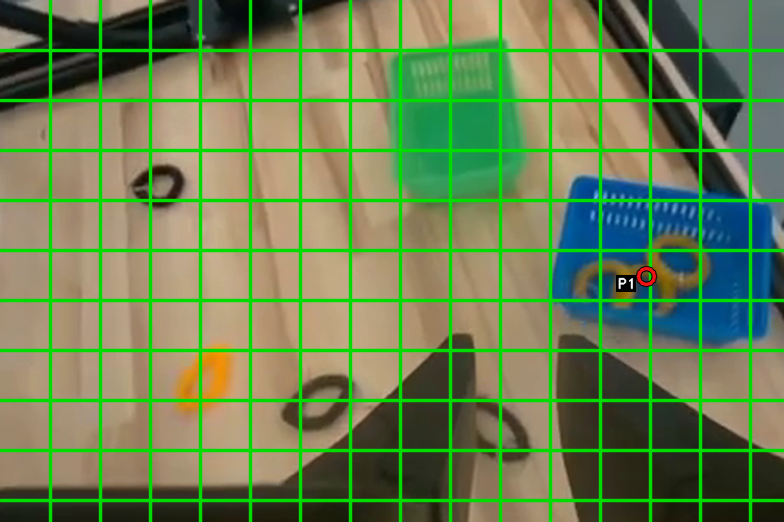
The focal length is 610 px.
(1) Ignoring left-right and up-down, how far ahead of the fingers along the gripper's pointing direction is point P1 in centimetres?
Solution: It's 37.2 centimeters.
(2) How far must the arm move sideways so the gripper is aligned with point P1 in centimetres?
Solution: Probably 14.3 centimeters right.
